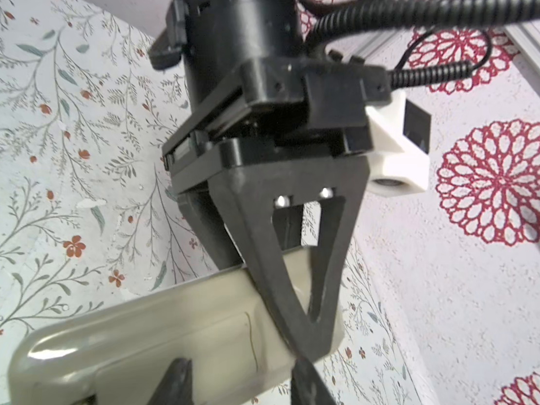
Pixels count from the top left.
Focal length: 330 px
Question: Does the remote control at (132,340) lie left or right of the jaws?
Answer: left

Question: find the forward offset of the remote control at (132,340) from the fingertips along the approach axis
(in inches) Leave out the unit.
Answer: 0.5

